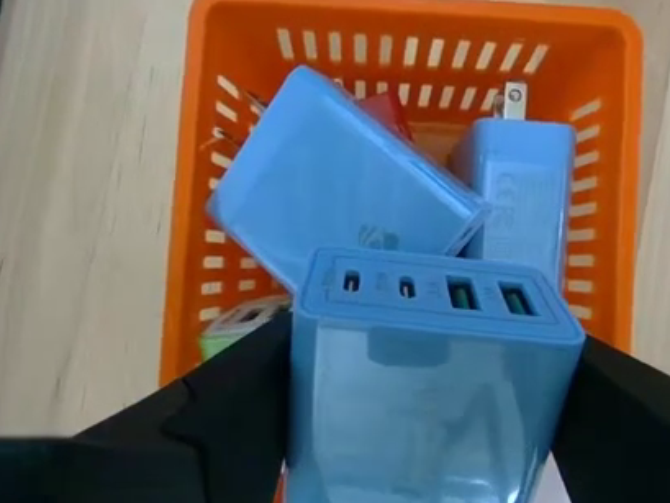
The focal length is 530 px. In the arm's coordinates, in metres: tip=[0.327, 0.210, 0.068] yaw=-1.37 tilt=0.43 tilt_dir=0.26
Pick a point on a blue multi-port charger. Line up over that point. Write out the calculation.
Blue multi-port charger: pixel (425, 371)
Going straight down, the gripper lands at: (412, 337)
Offset right in the image ≈ 0.001 m
Offset up in the image ≈ -0.002 m
Image right, in the arm's axes = (cos(yaw), sin(yaw)) = (cos(-1.37), sin(-1.37)) = (0.199, -0.980)
Image up, in the arm's axes = (-sin(yaw), cos(yaw)) = (0.980, 0.199)
Move = offset right · image right + offset up · image up = 0.001 · (0.199, -0.980) + (-0.002) · (0.980, 0.199) = (-0.002, -0.001) m
Goal = tip + move = (0.327, 0.210) + (-0.002, -0.001) = (0.325, 0.209) m
Distance to move = √((-0.002)² + (-0.001)²) = 0.002 m
Lined up to begin with (within 0.02 m)? 0.002 < 0.02, so yes
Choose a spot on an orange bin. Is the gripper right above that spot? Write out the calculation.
Orange bin: pixel (605, 141)
Going straight down, the gripper lands at: (412, 337)
Offset right in the image ≈ 0.053 m
Offset up in the image ≈ 0.048 m
Image right, in the arm's axes = (cos(yaw), sin(yaw)) = (cos(-1.37), sin(-1.37)) = (0.199, -0.980)
Image up, in the arm's axes = (-sin(yaw), cos(yaw)) = (0.980, 0.199)
Move = offset right · image right + offset up · image up = 0.053 · (0.199, -0.980) + 0.048 · (0.980, 0.199) = (0.058, -0.042) m
Goal = tip + move = (0.327, 0.210) + (0.058, -0.042) = (0.385, 0.168) m
Distance to move = √(0.058² + (-0.042)²) = 0.072 m
Lined up (within 0.02 m)? 0.072 ≥ 0.02, so no
